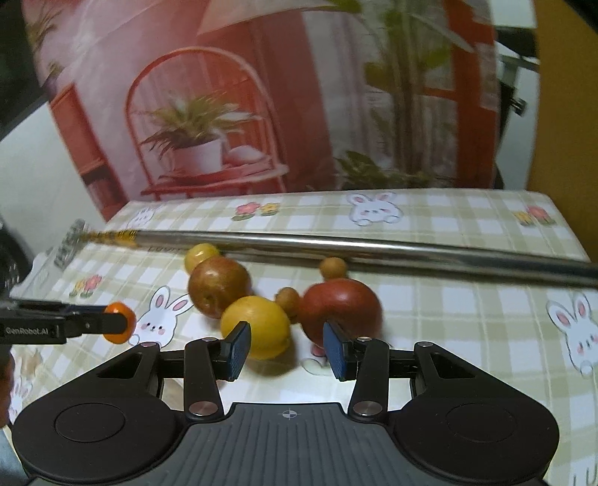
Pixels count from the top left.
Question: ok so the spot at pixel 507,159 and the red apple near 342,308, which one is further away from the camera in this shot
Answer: spot at pixel 507,159

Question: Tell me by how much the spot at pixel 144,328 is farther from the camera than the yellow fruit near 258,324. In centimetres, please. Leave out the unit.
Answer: 8

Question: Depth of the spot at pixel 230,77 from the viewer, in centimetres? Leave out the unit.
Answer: 51

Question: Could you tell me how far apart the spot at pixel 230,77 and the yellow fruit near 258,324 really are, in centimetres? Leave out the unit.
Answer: 55

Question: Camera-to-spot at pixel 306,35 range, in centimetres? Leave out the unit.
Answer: 42

